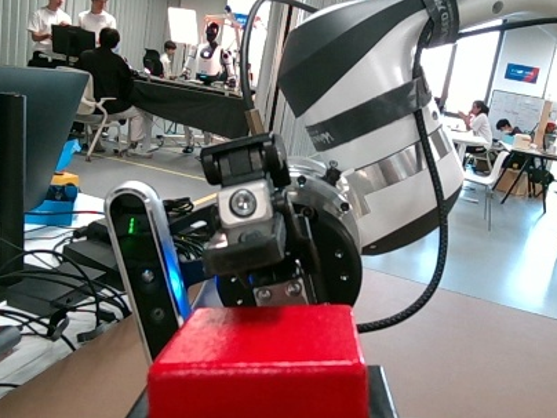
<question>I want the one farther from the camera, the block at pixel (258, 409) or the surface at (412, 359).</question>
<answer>surface at (412, 359)</answer>
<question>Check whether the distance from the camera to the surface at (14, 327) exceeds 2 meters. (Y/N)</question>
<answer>N</answer>
